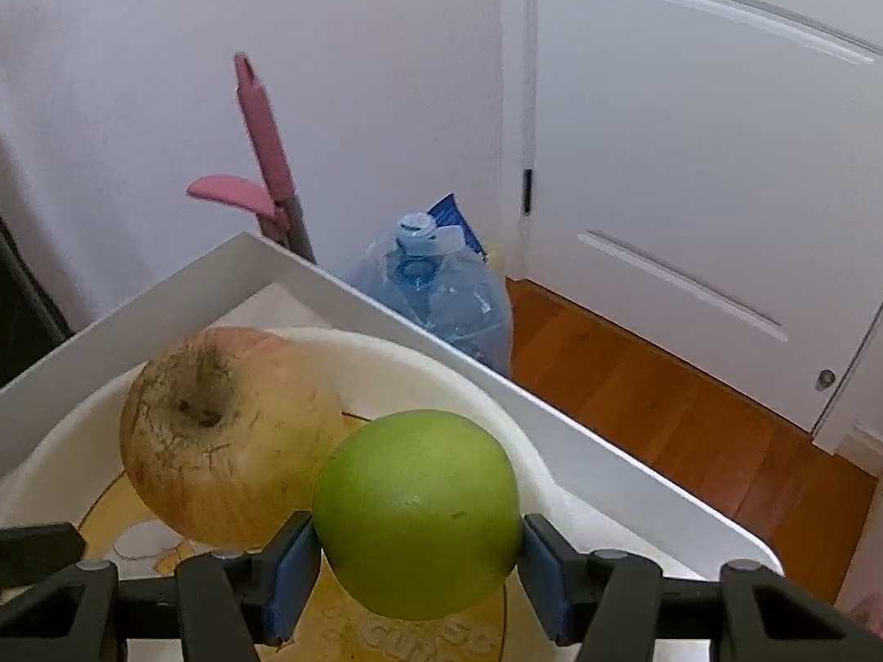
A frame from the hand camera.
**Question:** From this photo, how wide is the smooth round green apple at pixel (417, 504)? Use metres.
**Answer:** 0.044 metres.

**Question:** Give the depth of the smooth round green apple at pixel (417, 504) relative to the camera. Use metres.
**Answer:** 0.120 metres.

